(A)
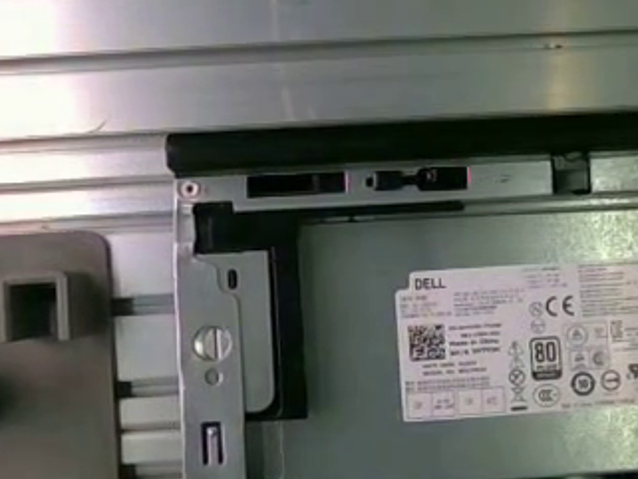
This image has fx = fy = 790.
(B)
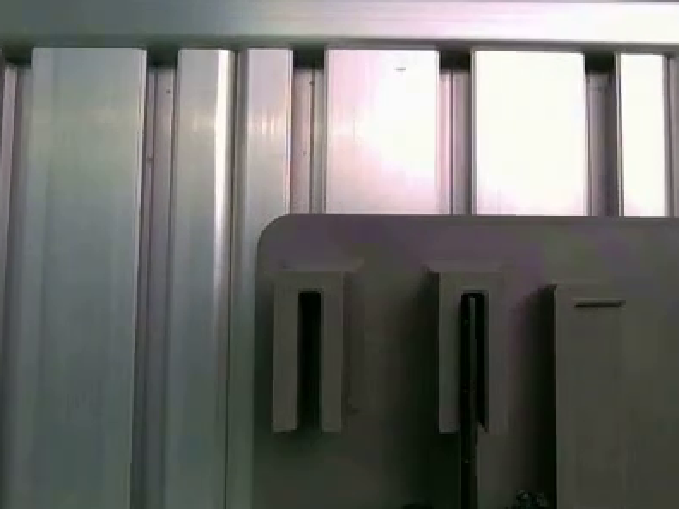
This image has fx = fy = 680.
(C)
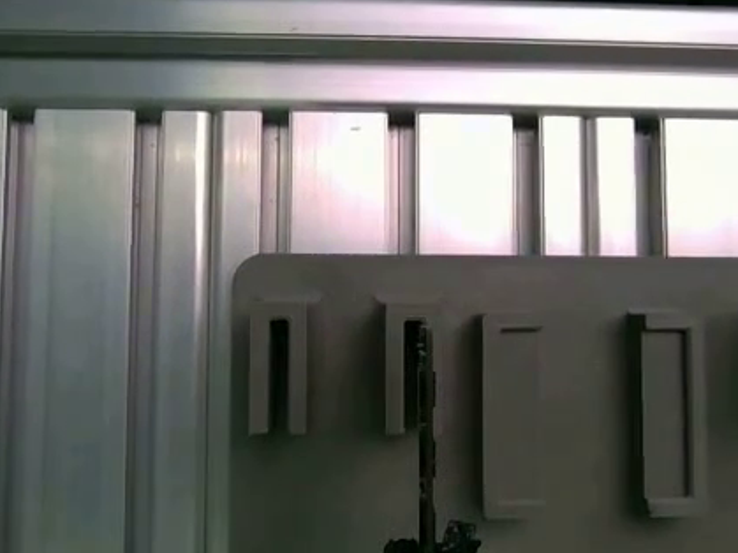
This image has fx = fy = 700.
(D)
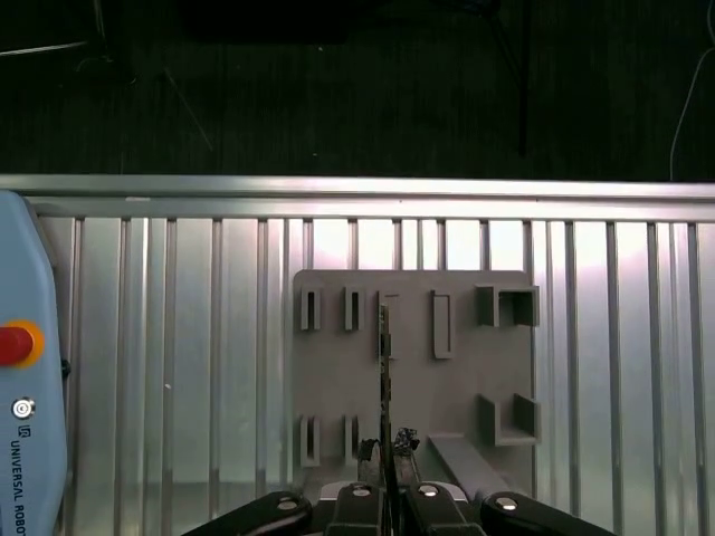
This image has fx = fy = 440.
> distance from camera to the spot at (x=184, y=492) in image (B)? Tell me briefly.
Close to 179 millimeters.
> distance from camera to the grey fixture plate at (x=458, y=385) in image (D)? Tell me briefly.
Approximately 383 millimeters.
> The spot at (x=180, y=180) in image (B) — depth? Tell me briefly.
182 millimeters from the camera.
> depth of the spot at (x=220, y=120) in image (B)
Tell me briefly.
Roughly 182 millimeters from the viewpoint.
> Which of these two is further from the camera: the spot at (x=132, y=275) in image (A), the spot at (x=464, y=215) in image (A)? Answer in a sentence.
That's the spot at (x=132, y=275) in image (A).
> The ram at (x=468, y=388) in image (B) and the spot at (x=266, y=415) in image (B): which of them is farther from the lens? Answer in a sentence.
The spot at (x=266, y=415) in image (B) is the farther one.
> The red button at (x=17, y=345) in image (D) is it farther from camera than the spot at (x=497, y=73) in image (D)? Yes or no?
No.
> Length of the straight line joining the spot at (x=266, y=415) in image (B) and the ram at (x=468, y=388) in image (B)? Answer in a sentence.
My estimate is 54 millimeters.
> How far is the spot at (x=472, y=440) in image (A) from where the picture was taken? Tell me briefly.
About 225 millimeters from the camera.
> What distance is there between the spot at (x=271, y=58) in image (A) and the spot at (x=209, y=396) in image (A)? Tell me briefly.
About 221 millimeters apart.
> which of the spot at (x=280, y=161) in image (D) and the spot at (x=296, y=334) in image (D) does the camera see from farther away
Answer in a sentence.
The spot at (x=280, y=161) in image (D), it's more distant.
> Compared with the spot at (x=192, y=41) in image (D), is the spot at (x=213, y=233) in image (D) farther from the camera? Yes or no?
No.
